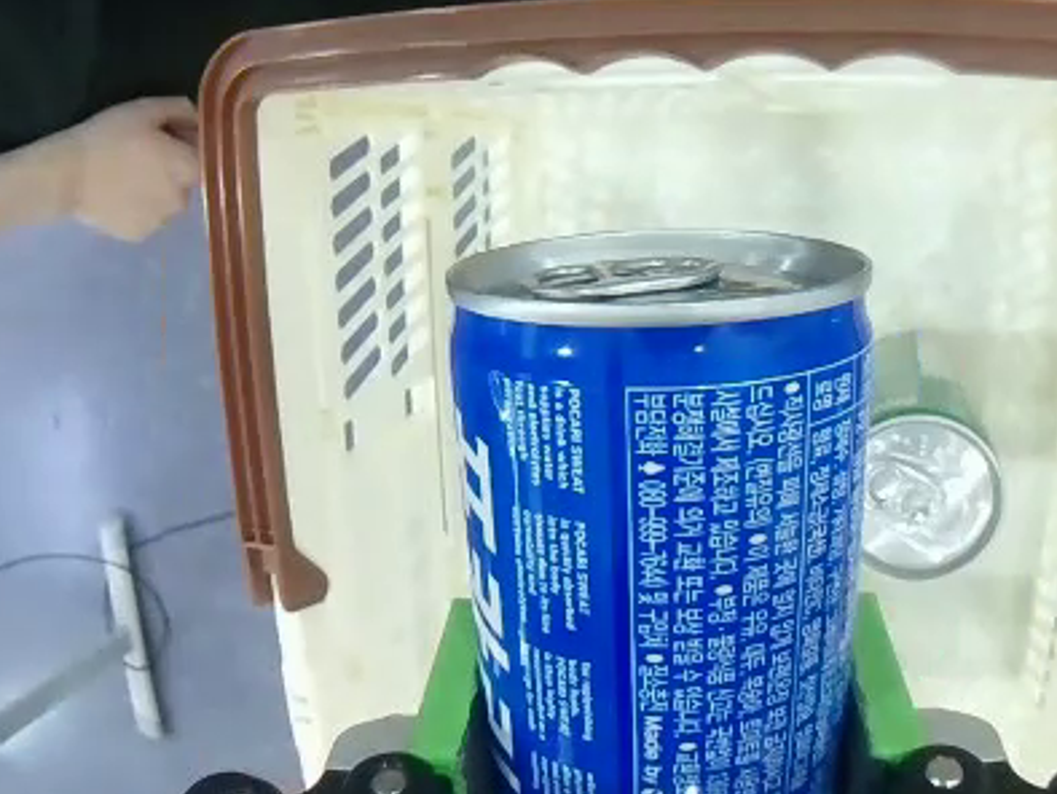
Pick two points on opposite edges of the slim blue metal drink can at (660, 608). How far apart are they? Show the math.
Actual size ~ 4.5 cm
Edge pixels: (475, 614), (851, 602)
Size in pixels = sqrt((851 - 475)**2 + (614 - 602)**2) = 376 px
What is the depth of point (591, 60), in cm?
19.7
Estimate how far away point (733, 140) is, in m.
0.388
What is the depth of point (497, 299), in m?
0.102
